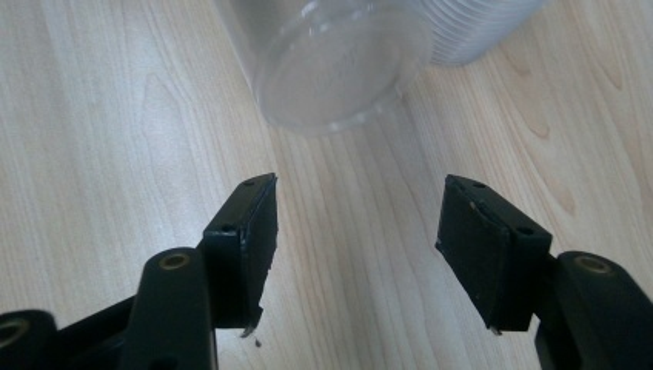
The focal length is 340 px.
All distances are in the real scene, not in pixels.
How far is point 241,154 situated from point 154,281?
0.443 feet

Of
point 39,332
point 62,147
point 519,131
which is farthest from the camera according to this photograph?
point 519,131

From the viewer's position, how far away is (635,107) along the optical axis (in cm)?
22.2

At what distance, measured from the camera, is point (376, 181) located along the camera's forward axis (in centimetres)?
19.8

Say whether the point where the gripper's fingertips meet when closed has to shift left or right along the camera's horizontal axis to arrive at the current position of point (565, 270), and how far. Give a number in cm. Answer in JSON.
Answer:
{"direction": "right", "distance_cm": 3.7}

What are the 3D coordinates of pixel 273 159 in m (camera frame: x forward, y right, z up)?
(0.193, -0.030, 0.014)

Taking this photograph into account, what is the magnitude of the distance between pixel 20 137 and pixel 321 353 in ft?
0.66

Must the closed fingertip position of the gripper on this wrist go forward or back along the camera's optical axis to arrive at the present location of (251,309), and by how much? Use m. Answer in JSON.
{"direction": "back", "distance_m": 0.036}

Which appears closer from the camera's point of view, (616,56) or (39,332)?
(39,332)

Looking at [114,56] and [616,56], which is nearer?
[114,56]

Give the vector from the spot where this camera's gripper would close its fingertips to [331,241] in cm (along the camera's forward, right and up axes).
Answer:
(7.9, -0.5, -2.6)

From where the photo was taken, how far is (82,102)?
185mm

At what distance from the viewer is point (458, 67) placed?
8.28 inches

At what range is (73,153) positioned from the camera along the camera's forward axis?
182mm

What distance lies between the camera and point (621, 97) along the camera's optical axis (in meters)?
0.22

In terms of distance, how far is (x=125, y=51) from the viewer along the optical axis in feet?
0.62

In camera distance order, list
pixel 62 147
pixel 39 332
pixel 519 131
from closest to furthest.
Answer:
pixel 39 332 < pixel 62 147 < pixel 519 131

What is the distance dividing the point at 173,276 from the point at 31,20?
0.21 m

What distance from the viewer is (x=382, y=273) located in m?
0.19

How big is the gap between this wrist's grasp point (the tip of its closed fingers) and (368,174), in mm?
88

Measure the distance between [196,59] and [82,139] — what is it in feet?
0.25

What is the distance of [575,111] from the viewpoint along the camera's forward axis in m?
0.22

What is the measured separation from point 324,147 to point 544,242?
5.52 inches

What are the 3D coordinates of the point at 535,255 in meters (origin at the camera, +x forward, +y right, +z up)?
(0.069, 0.043, -0.015)

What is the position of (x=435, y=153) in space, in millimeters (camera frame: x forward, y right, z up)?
(203, 66, 19)

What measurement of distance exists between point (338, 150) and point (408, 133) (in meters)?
0.04
